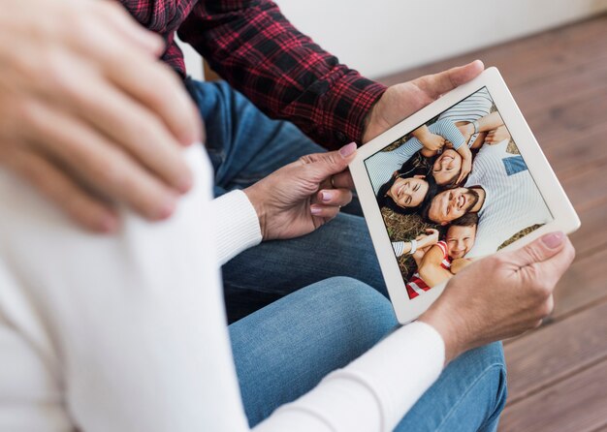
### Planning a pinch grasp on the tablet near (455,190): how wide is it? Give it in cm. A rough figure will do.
about 19 centimetres

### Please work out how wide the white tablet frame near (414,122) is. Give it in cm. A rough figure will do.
about 18 centimetres

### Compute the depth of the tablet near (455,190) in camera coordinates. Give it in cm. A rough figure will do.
about 103 centimetres

